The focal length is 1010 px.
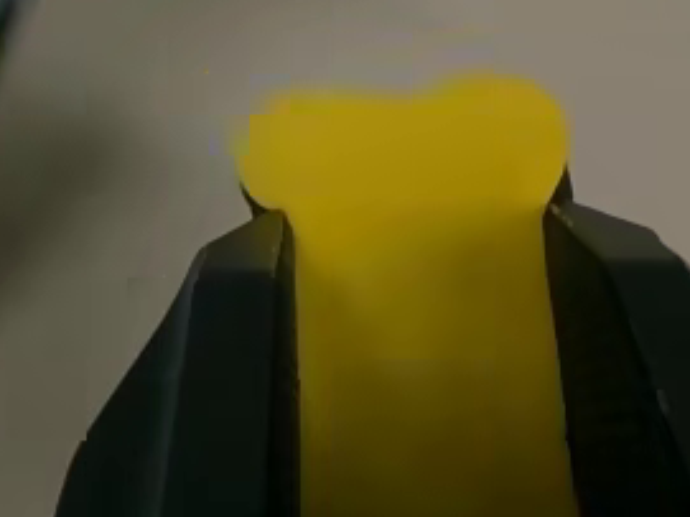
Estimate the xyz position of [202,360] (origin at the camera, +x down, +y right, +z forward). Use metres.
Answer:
(0.007, -0.010, 0.072)

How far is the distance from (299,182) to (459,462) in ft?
0.100

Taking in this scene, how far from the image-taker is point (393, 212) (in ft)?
0.323

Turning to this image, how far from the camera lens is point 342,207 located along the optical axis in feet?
0.325

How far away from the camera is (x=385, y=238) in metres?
0.098

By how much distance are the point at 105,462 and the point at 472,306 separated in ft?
0.131

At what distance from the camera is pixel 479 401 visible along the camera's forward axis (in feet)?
0.308

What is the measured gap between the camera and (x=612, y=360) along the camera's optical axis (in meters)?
0.078

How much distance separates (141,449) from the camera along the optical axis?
69mm

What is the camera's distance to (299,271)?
9.7 centimetres

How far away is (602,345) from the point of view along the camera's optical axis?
0.264 feet

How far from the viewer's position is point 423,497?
0.093 metres

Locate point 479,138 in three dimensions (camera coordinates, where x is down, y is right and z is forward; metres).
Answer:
(-0.012, 0.014, 0.101)

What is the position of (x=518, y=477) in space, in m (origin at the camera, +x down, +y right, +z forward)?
(0.019, 0.015, 0.092)
